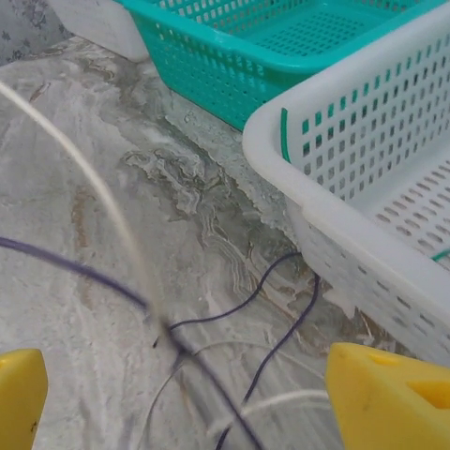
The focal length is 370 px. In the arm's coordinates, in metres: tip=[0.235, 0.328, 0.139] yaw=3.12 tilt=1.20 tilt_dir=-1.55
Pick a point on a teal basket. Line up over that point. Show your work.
Teal basket: pixel (229, 55)
Going straight down, the gripper lands: below the image
Offset right in the image ~ 0.034 m
Offset up in the image ~ 0.228 m
Image right, in the arm's axes = (cos(yaw), sin(yaw)) = (cos(3.12), sin(3.12)) = (-1.000, 0.022)
Image up, in the arm's axes = (-sin(yaw), cos(yaw)) = (-0.022, -1.000)
Move = offset right * image right + offset up * image up = 0.034 * (-1.000, 0.022) + 0.228 * (-0.022, -1.000) = (-0.039, -0.227) m
New position = tip + move = (0.235, 0.328) + (-0.039, -0.227) = (0.196, 0.101) m
Length of the move = sqrt((-0.039)**2 + (-0.227)**2) = 0.230 m
Lined up already (within 0.02 m)? 0.230 >= 0.02, so no
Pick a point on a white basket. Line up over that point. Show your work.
White basket: pixel (379, 131)
Going straight down, the gripper lands: below the image
Offset right in the image ~ 0.126 m
Offset up in the image ~ 0.172 m
Image right, in the arm's axes = (cos(yaw), sin(yaw)) = (cos(3.12), sin(3.12)) = (-1.000, 0.022)
Image up, in the arm's axes = (-sin(yaw), cos(yaw)) = (-0.022, -1.000)
Move = offset right * image right + offset up * image up = 0.126 * (-1.000, 0.022) + 0.172 * (-0.022, -1.000) = (-0.130, -0.169) m
New position = tip + move = (0.235, 0.328) + (-0.130, -0.169) = (0.105, 0.159) m
Length of the move = sqrt((-0.130)**2 + (-0.169)**2) = 0.213 m
Lined up already (within 0.02 m)? 0.213 >= 0.02, so no
